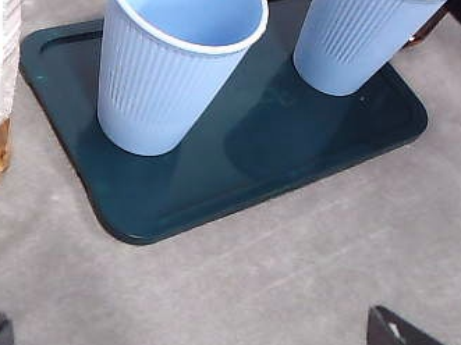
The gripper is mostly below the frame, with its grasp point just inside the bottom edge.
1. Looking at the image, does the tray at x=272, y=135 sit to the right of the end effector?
yep
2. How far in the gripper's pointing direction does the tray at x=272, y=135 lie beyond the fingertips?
0.301 m
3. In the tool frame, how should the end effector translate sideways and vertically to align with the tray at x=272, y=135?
right by 0.053 m, down by 0.051 m
